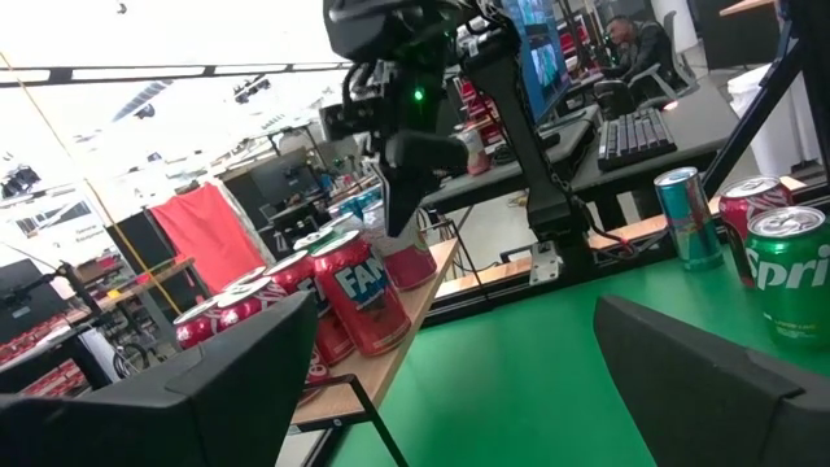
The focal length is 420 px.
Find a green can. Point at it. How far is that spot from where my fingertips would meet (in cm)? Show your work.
Where the fingertips would meet: at (457, 310), depth ≈ 11.0 cm
Green can: at (787, 240), depth ≈ 35.6 cm
Ahead = object depth − fingertip depth = 35.6 − 11.0 = 24.6 cm
Right of the fingertips ≈ 30.7 cm
Down from the fingertips ≈ -1.6 cm
Distance = √(ahead² + right² + down²) = √(24.6² + 30.7² + (-1.6)²) = 39.4 cm
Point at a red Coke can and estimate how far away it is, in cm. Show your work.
Pixel: (292, 273)
Edges: (283, 260), (349, 353)
Size in pixels = √((349 − 283)² + (353 − 260)²) = 114 px
Physical size ≈ 12.3 cm
Depth = focal length × physical size ÷ size in pixels = 420 × 12.3 ÷ 114 = 45.3 cm
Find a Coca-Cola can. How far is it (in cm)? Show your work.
Pixel: (243, 300)
Edges: (220, 312), (275, 285)
Size in pixels = √((275 − 220)² + (312 − 285)²) = 61 px
Physical size ≈ 5.5 cm
Depth = focal length × physical size ÷ size in pixels = 420 × 5.5 ÷ 61 = 37.9 cm
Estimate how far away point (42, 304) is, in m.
2.648
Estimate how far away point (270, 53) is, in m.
4.189
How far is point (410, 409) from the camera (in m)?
0.585
